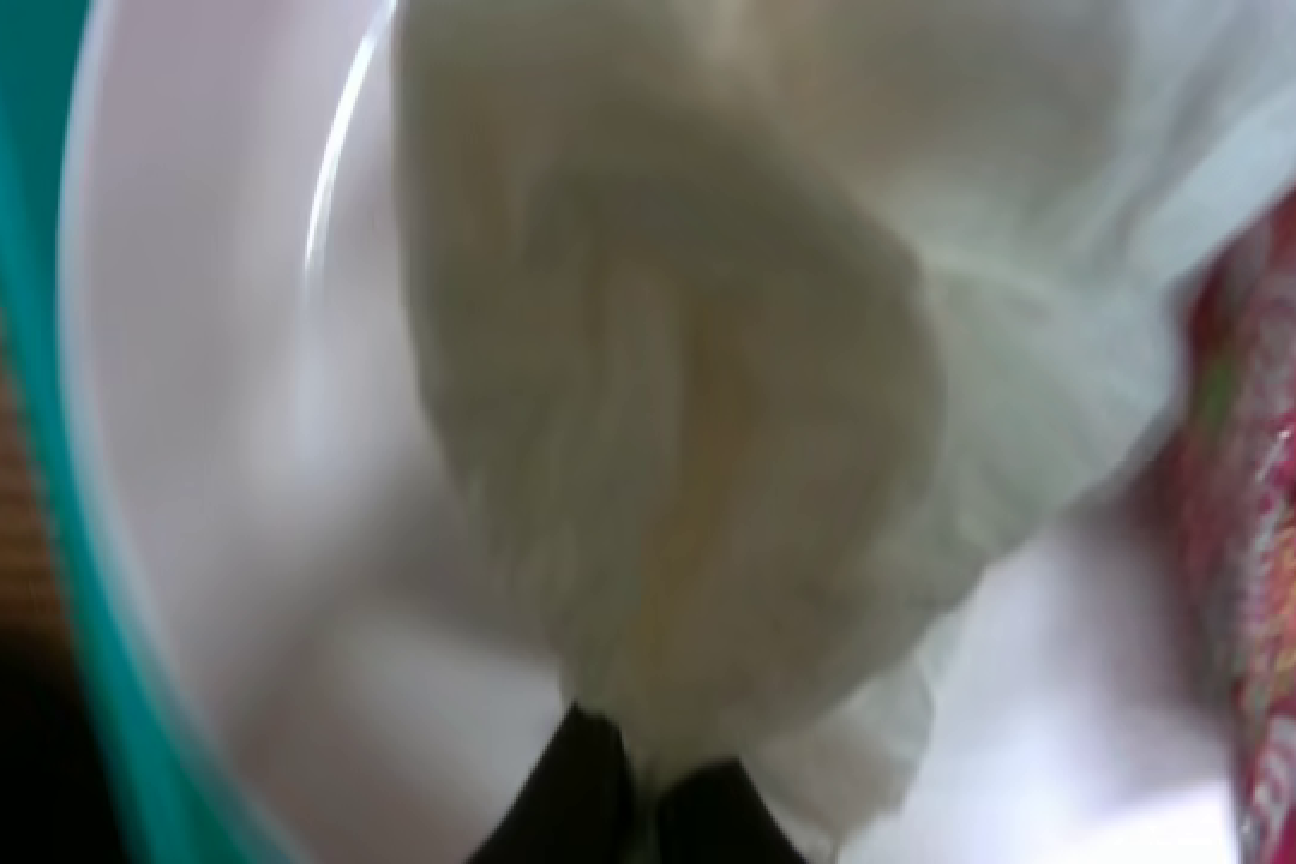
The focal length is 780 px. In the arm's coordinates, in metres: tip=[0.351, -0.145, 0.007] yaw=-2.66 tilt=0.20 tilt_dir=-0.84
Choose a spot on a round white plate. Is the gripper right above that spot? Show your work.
Round white plate: at (349, 668)
Spot straight below the gripper: (637, 691)
Offset right in the picture ≈ -0.034 m
Offset up in the picture ≈ 0.006 m
Picture right, in the arm's axes = (cos(yaw), sin(yaw)) = (cos(-2.66), sin(-2.66)) = (-0.886, -0.463)
Picture up, in the arm's axes = (-sin(yaw), cos(yaw)) = (0.463, -0.886)
Move = offset right * picture right + offset up * picture up = -0.034 * (-0.886, -0.463) + 0.006 * (0.463, -0.886) = (0.033, 0.010) m
New position = tip + move = (0.351, -0.145) + (0.033, 0.010) = (0.384, -0.135) m
Distance to move = sqrt(0.033^2 + 0.010^2) = 0.034 m
Lined up (within 0.02 m)? 0.034 >= 0.02, so no
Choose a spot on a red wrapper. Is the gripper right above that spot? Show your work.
Red wrapper: at (1290, 457)
Spot straight below the gripper: (637, 691)
Offset right in the picture ≈ 0.069 m
Offset up in the picture ≈ 0.034 m
Picture right, in the arm's axes = (cos(yaw), sin(yaw)) = (cos(-2.66), sin(-2.66)) = (-0.886, -0.463)
Picture up, in the arm's axes = (-sin(yaw), cos(yaw)) = (0.463, -0.886)
Move = offset right * picture right + offset up * picture up = 0.069 * (-0.886, -0.463) + 0.034 * (0.463, -0.886) = (-0.045, -0.062) m
New position = tip + move = (0.351, -0.145) + (-0.045, -0.062) = (0.306, -0.207) m
Distance to move = sqrt((-0.045)^2 + (-0.062)^2) = 0.077 m
Lined up (within 0.02 m)? 0.077 >= 0.02, so no
